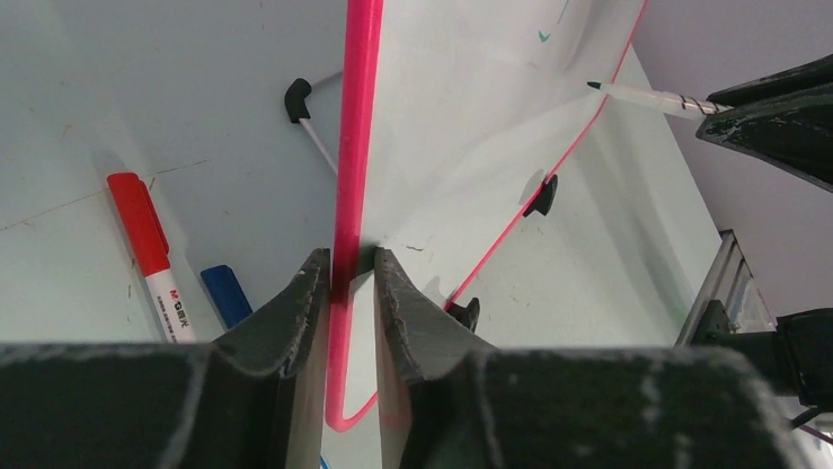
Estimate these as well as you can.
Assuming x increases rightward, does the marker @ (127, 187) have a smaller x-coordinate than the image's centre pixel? yes
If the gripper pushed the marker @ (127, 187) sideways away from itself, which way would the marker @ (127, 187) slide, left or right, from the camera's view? left
